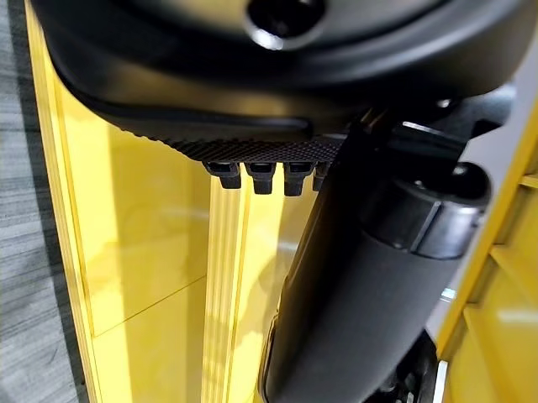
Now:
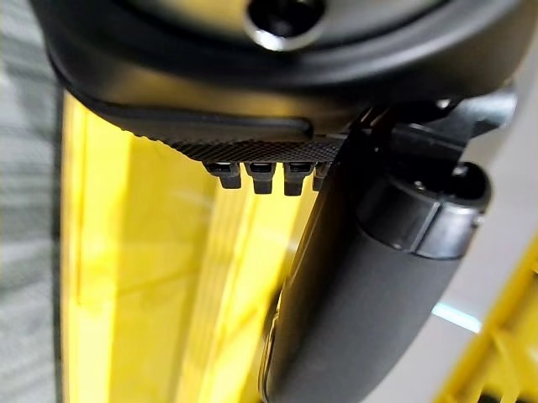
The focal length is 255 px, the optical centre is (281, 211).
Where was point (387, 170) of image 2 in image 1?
on the gripper
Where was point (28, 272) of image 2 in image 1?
[35, 312]
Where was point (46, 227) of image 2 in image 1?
[44, 268]
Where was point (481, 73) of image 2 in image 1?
on the gripper
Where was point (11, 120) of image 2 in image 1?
out of view
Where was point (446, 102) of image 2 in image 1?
on the gripper
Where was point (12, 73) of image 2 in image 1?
out of view
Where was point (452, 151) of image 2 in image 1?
on the gripper
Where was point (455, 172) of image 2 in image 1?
on the gripper
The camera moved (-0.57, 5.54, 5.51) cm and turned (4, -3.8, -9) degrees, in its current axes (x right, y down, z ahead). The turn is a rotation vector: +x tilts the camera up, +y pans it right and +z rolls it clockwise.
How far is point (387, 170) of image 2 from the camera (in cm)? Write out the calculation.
Match in image 1: it moves with the camera, so can't triangulate
Estimated depth: about 6.2 cm
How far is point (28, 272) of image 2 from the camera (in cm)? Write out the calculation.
Match in image 1: (35, 312)
Lens distortion: small
With the camera's turn undone = (35, 312) rotated by (-4, 3.8, 9) degrees = (47, 289)
Shift in x = 47 - 28 = 19 px
Pixels from centre = 47 - 281 = -234 px
Depth = (focal length * move right - pixels from centre * move ahead) / shift = (255 * (-0.57) - (-234) * 5.51) / 19 = (-145.35 - (-1289.34)) / 19 = 1143.99 / 19 = 60.2 cm
